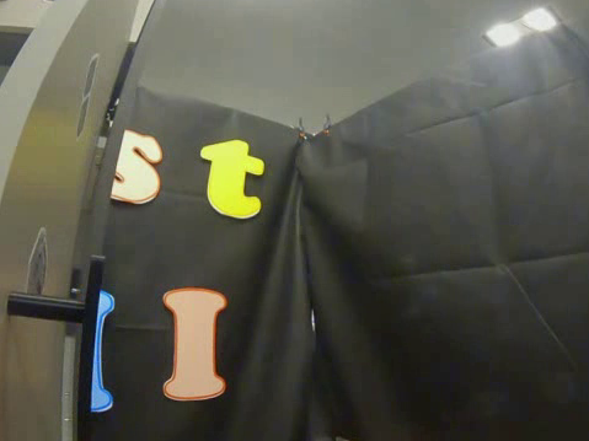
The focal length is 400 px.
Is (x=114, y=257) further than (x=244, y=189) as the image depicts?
No

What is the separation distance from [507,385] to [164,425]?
2.533ft

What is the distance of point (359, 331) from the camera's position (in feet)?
2.985

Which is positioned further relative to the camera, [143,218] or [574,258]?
[143,218]

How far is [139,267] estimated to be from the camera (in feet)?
2.950

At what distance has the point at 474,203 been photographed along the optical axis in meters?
0.682

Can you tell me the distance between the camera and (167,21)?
4.031 feet

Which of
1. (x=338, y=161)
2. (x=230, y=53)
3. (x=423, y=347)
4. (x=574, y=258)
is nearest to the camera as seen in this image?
(x=574, y=258)

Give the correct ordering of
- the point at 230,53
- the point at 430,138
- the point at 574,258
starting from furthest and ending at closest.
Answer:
the point at 230,53
the point at 430,138
the point at 574,258

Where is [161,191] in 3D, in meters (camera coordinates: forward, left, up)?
(1.007, 0.350, 0.097)

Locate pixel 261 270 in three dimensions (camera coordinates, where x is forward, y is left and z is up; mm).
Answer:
(1085, 92, -159)

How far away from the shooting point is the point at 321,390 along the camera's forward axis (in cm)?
97.3

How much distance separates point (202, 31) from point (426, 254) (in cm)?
118.5

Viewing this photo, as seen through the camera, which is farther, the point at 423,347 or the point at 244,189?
the point at 244,189

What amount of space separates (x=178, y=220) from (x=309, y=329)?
493mm

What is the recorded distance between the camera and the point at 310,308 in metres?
1.075

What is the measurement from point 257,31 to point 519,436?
64.09 inches

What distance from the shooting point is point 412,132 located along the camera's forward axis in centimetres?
86.8

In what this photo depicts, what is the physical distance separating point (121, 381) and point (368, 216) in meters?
0.739

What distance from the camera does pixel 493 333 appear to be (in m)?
0.569

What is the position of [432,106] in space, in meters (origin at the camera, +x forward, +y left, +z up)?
(0.829, -0.317, 0.303)

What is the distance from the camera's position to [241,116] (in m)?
1.256

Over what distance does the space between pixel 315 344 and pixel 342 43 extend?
1.370 metres
